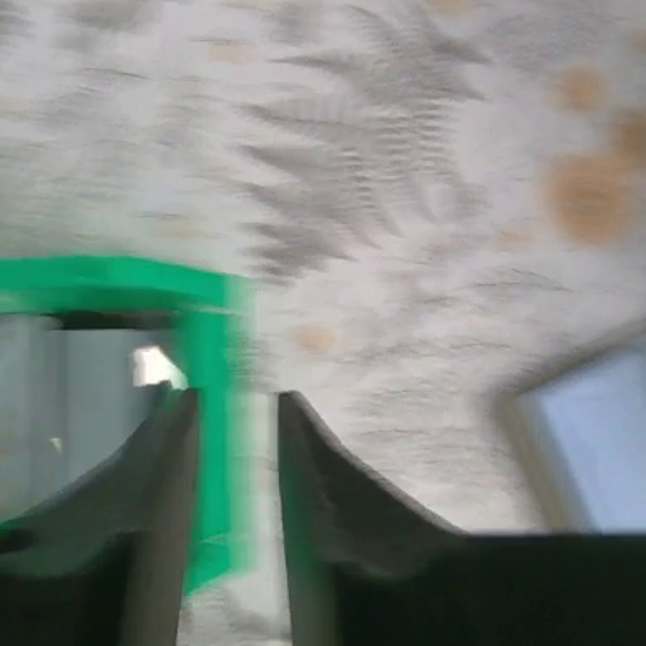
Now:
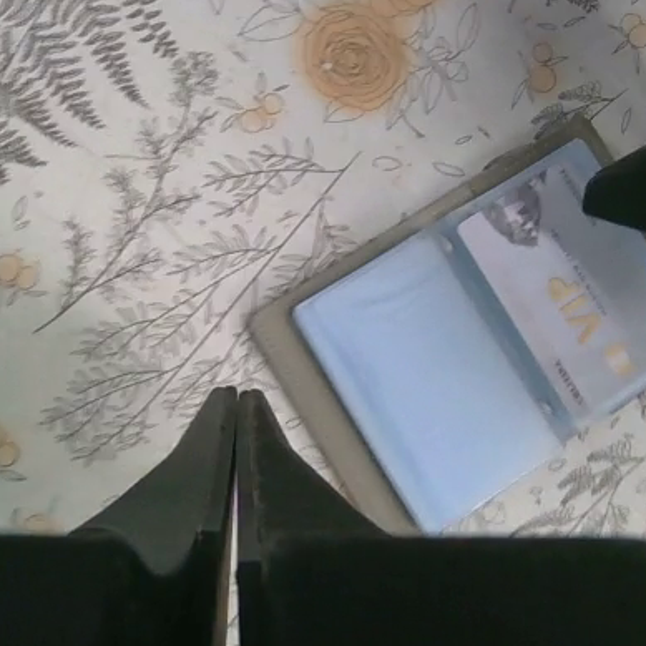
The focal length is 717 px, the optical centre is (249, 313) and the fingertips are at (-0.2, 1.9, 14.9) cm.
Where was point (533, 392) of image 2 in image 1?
out of view
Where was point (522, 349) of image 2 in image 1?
out of view
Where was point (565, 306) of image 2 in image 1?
out of view
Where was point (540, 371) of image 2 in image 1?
out of view
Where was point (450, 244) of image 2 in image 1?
out of view
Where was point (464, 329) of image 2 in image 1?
out of view
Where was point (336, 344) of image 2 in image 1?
[566, 429]
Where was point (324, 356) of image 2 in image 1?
[556, 437]
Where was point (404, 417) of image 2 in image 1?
[614, 491]
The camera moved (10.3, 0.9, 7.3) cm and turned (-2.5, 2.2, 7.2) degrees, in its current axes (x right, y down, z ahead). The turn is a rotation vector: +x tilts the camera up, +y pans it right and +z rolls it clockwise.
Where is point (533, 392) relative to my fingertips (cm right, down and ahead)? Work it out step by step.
Match in image 1: out of view, so can't triangulate
Depth ≈ 26.0 cm
Right of the camera = (x - centre x) × depth / focal length = (533 - 249) × 26.0 / 717 = 10.3 cm
Down from the camera = (y - centre y) × depth / focal length = (392 - 313) × 26.0 / 717 = 2.9 cm
From the fingertips = (right, down, depth) - fingertips = (10.3, 2.9, 26.0) - (-0.2, 1.9, 14.9) = (10.5, 1.0, 11.1) cm
Is that point where the fingertips would close? no
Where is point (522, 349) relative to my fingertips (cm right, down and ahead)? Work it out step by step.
Match in image 1: out of view, so can't triangulate
Depth ≈ 26.2 cm
Right of the camera = (x - centre x) × depth / focal length = (522 - 249) × 26.2 / 717 = 10.0 cm
Down from the camera = (y - centre y) × depth / focal length = (349 - 313) × 26.2 / 717 = 1.3 cm
From the fingertips = (right, down, depth) - fingertips = (10.0, 1.3, 26.2) - (-0.2, 1.9, 14.9) = (10.2, -0.6, 11.3) cm
Is that point where the fingertips would close? no
